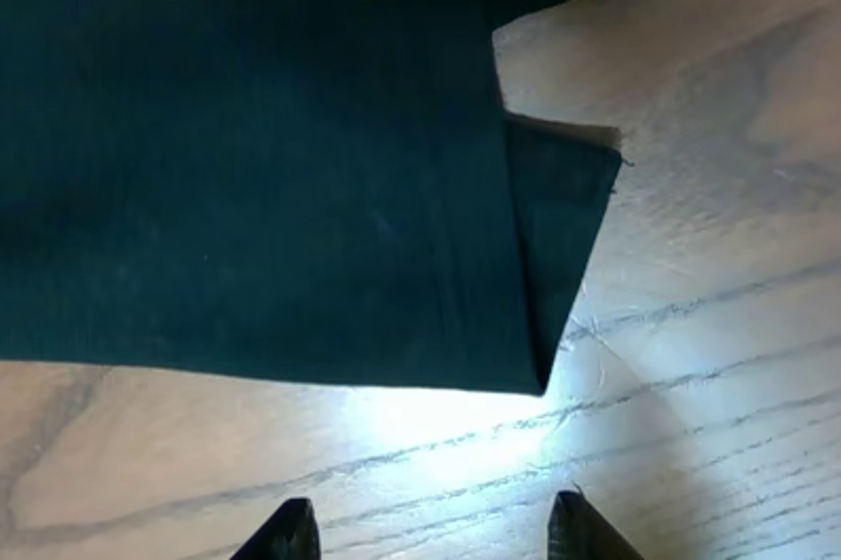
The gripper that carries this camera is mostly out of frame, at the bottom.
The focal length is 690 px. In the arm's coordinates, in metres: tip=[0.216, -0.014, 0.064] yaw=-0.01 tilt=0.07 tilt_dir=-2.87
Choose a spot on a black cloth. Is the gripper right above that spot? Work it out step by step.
Black cloth: pixel (142, 146)
Where the gripper would land: (452, 306)
Error right in the picture ≈ -0.069 m
Error up in the picture ≈ 0.037 m
Picture right, in the arm's axes = (cos(yaw), sin(yaw)) = (cos(-0.01), sin(-0.01)) = (1.000, -0.010)
Picture up, in the arm's axes = (-sin(yaw), cos(yaw)) = (0.010, 1.000)
Move = error right × picture right + error up × picture up = -0.069 × (1.000, -0.010) + 0.037 × (0.010, 1.000) = (-0.069, 0.038) m
New position = tip + move = (0.216, -0.014) + (-0.069, 0.038) = (0.147, 0.024) m
Length of the move = √((-0.069)² + 0.038²) = 0.079 m
Lined up (within 0.02 m)? 0.079 ≥ 0.02, so no
